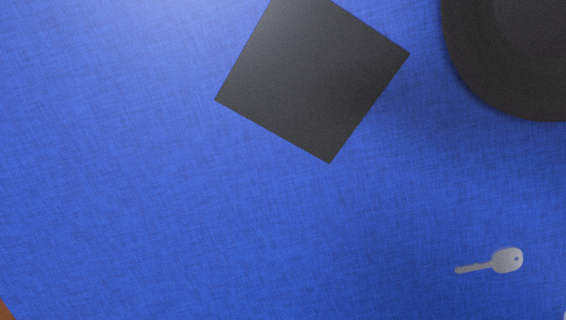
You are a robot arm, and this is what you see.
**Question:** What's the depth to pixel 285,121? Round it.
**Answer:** Approximately 14 in.

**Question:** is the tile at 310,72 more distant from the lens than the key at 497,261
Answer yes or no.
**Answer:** No.

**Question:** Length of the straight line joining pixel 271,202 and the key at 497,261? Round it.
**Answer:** Approximately 8 in.

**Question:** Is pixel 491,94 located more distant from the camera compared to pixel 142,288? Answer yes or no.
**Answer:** No.

